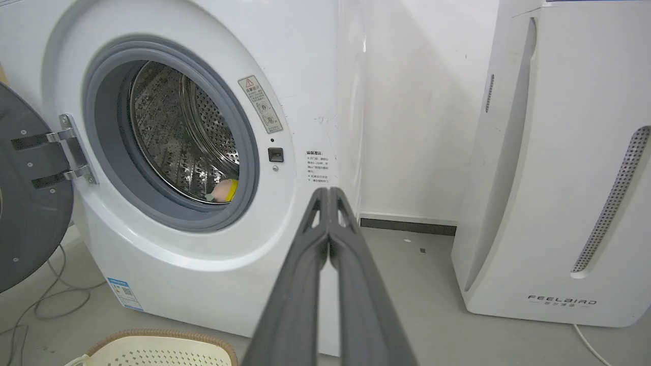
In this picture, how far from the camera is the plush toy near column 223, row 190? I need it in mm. It's 636 mm away.
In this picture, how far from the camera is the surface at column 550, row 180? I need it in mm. It's 433 mm away.
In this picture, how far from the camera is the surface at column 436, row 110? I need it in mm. It's 760 mm away.
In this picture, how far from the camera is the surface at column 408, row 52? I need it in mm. It's 716 mm away.
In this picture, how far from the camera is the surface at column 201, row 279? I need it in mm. It's 520 mm away.
